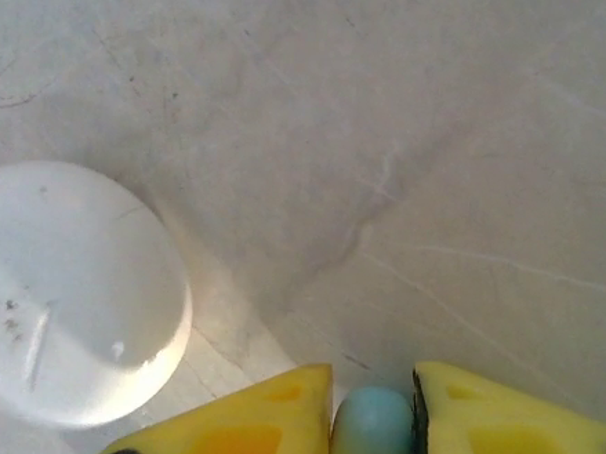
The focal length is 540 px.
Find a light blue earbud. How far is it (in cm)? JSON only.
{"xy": [372, 447], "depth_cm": 8.5}
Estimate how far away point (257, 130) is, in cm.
8.9
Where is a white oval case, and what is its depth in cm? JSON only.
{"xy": [54, 293], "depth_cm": 8.5}
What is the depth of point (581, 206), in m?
0.076
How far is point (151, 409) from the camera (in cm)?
11.7
